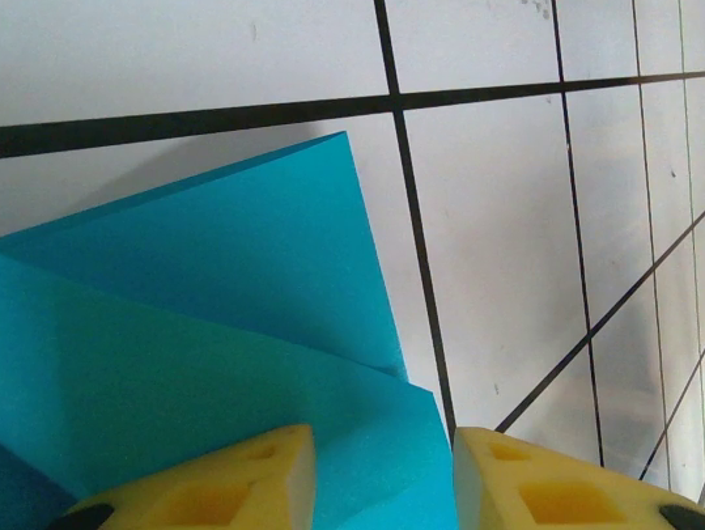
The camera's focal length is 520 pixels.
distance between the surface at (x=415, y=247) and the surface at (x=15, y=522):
9.3 centimetres
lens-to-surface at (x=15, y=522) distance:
6.6 centimetres
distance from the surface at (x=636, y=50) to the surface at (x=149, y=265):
27.5 centimetres
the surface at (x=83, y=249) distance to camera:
6.7 centimetres
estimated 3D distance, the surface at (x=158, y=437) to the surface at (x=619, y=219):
22.9 centimetres
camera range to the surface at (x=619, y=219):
23.8 centimetres
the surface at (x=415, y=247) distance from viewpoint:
12.8 centimetres
